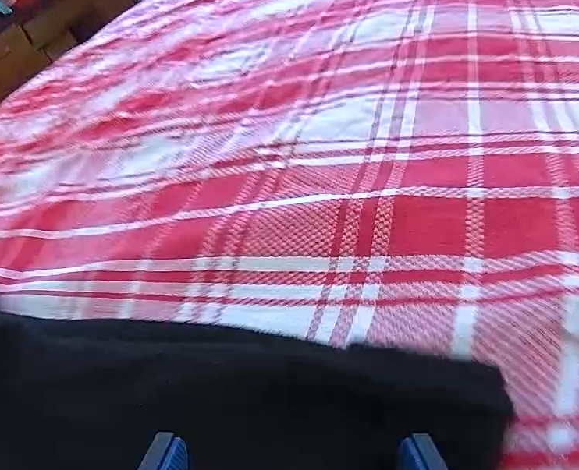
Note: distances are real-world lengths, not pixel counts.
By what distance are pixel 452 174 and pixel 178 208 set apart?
0.16 meters

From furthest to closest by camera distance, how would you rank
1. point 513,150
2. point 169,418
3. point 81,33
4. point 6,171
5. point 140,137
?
point 81,33 > point 6,171 > point 140,137 > point 513,150 > point 169,418

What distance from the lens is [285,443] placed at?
126mm

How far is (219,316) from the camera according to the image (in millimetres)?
208

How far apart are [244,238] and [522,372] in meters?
0.14

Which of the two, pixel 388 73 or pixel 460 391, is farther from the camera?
pixel 388 73

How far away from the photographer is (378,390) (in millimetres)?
123

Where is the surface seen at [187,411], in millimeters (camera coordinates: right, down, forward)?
(-33, 56, 144)

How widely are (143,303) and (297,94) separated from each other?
0.20m

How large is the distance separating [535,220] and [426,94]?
0.14m

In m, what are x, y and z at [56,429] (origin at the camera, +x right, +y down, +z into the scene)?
(-0.095, 0.075, 0.166)

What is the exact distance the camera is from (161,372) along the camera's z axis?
158mm

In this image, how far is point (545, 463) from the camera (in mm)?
106

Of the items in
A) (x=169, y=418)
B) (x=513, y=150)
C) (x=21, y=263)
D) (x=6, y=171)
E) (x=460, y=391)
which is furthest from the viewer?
(x=6, y=171)

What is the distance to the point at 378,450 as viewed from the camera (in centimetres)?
11.5

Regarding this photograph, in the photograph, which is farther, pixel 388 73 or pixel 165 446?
pixel 388 73

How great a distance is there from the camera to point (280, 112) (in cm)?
33.5

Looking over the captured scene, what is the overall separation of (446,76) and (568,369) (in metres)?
0.23

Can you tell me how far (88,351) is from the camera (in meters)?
0.18

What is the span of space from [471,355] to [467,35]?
297 millimetres

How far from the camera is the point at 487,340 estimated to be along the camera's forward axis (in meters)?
0.14

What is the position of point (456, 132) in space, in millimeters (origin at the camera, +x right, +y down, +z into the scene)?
(90, -59, 249)

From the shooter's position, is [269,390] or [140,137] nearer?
[269,390]
